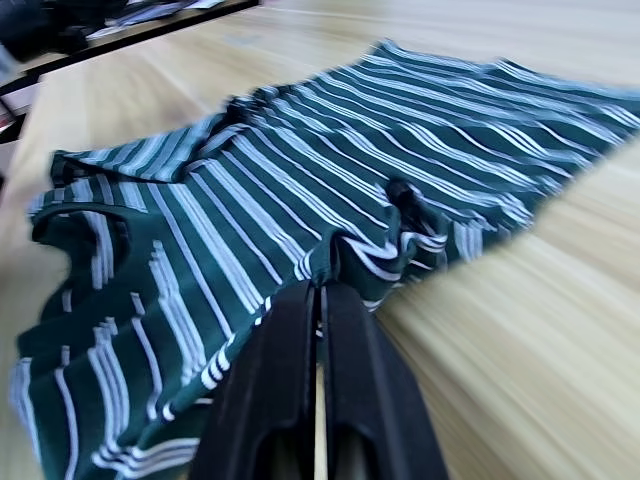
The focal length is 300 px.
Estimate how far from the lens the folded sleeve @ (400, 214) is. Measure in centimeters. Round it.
16 cm
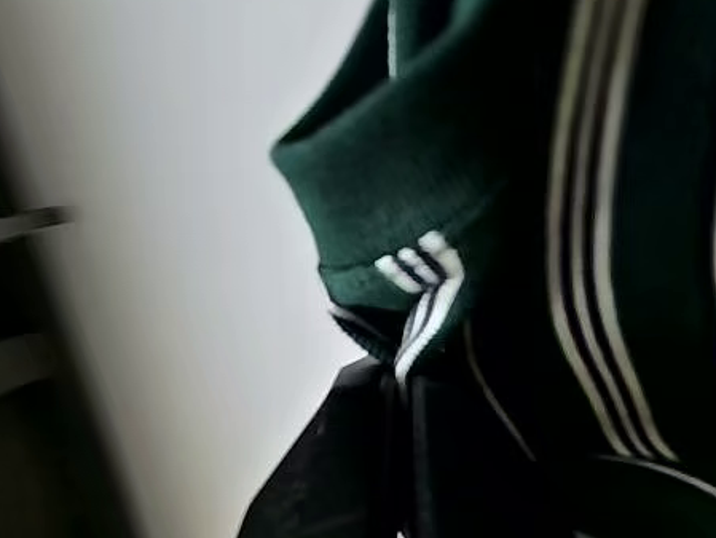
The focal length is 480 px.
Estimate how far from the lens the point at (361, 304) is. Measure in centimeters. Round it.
9 cm
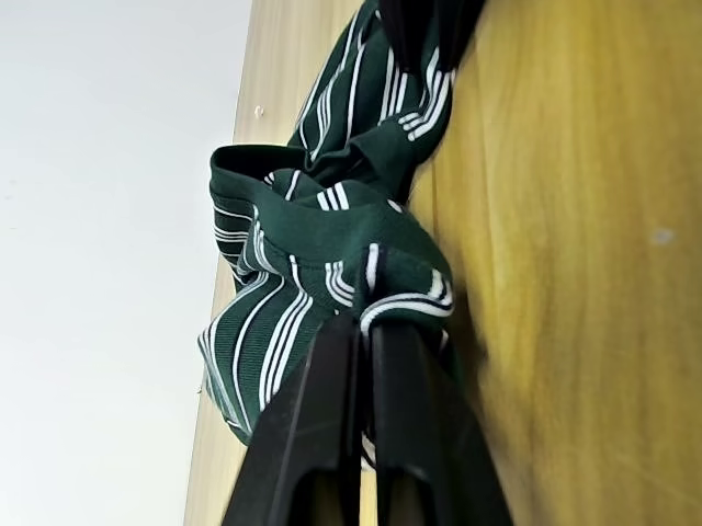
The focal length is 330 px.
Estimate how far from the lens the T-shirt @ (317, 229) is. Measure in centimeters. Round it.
11 cm
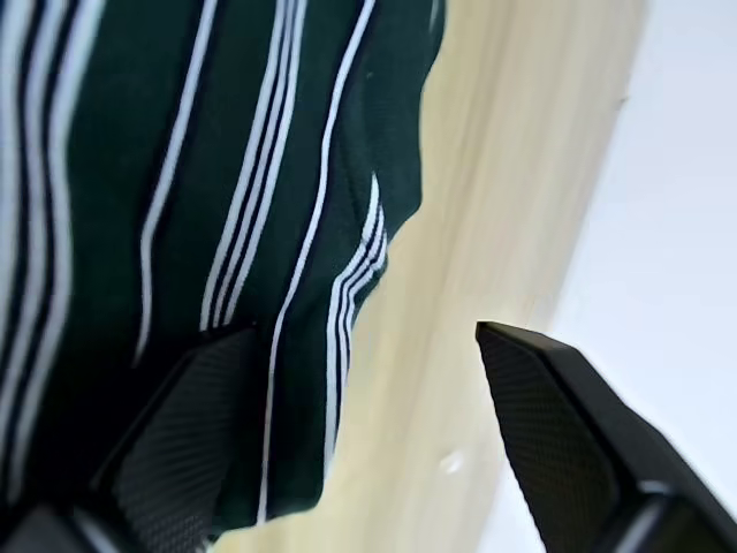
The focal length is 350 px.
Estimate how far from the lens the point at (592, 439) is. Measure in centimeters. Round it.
5 cm
